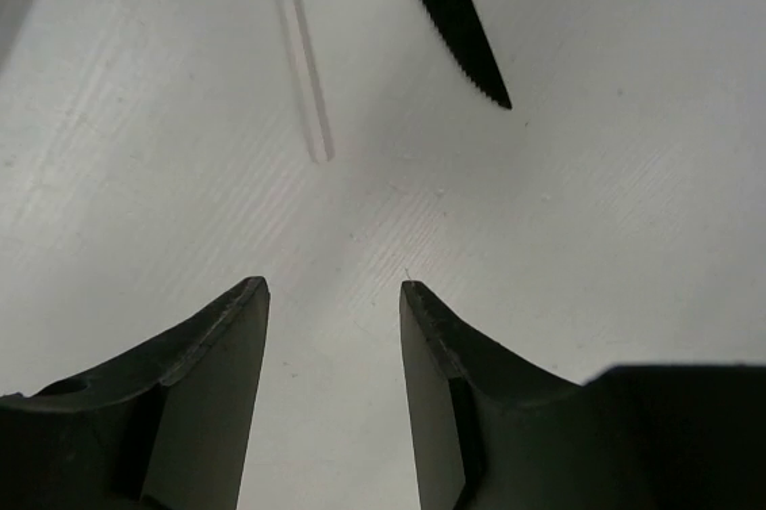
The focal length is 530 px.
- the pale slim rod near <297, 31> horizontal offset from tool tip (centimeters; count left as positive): +1.6
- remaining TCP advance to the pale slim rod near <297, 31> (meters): 0.103
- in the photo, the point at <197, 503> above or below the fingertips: below
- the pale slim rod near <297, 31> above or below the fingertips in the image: above
